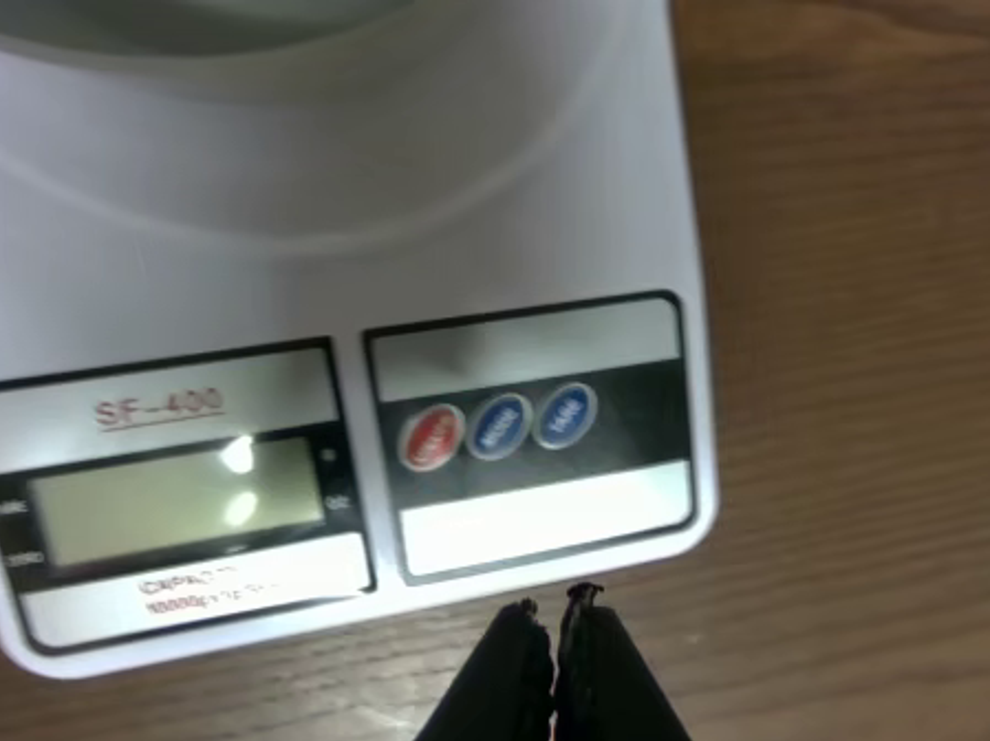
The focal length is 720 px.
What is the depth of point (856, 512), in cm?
19.3
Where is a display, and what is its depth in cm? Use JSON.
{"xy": [131, 508], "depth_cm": 13.9}
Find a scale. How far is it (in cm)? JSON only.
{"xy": [287, 232], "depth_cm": 13.5}
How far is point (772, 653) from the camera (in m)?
0.190
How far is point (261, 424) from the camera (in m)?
0.142
